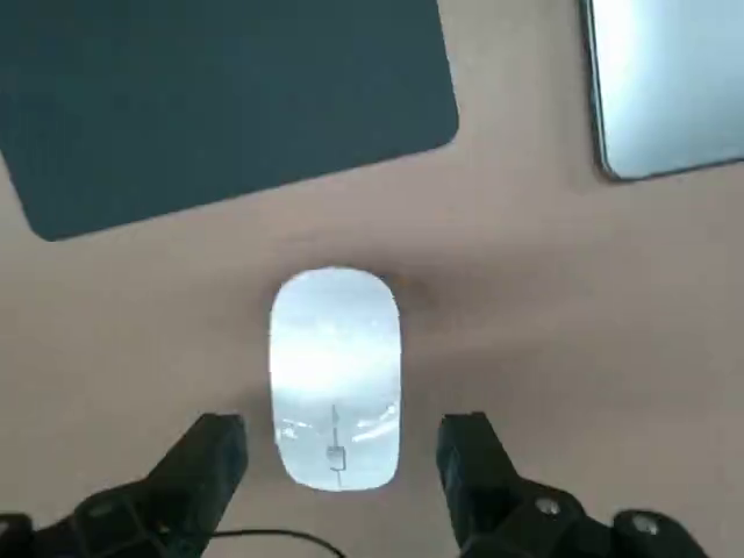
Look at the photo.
A lid slides in horizontally and hides the white mouse at [334, 345] only after hiding the phone at [665, 57]. From which side of the image does it enter: right or left?
right

In a horizontally flipped copy of this photo, which side of the phone at [665, 57] would the white mouse at [334, 345] be on: left or right?
right

Sweeping your gaze up the frame from its lower edge, which would you notice first, the white mouse at [334, 345] or the phone at [665, 57]?
the white mouse

